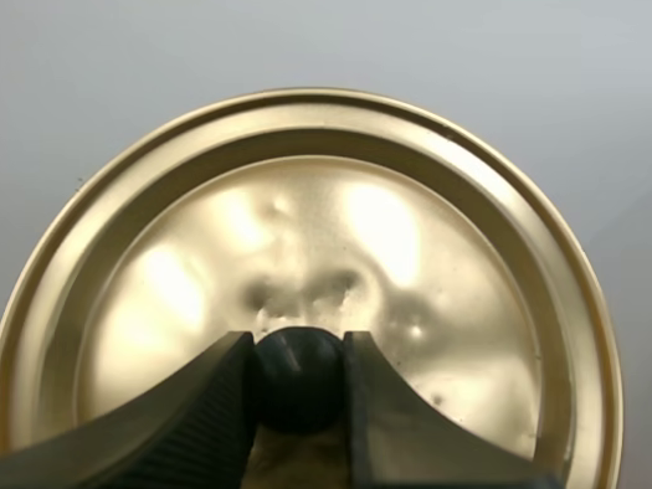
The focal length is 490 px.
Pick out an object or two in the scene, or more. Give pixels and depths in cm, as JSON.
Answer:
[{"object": "lid", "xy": [355, 220], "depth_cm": 15.7}]

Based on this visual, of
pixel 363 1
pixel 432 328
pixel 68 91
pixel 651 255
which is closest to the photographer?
pixel 432 328

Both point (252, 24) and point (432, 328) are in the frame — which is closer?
point (432, 328)

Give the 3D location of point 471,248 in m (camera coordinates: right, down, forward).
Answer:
(0.047, 0.001, 0.153)

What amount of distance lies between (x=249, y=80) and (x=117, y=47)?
103 mm

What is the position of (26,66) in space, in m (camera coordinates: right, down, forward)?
(-0.223, -0.133, 0.366)

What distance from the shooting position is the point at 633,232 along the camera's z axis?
566 millimetres

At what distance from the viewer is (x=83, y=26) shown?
14.57 inches

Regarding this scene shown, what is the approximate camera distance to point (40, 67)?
0.37 m

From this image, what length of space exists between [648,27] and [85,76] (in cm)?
56.8

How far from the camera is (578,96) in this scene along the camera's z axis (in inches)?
19.59

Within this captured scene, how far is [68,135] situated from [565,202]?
19.34 inches

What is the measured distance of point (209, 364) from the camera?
102 millimetres

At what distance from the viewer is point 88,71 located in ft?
1.24

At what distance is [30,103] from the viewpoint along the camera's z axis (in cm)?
37.2

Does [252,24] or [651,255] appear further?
[651,255]

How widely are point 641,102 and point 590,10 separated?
12.6 centimetres

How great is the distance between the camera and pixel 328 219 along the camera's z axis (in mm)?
157
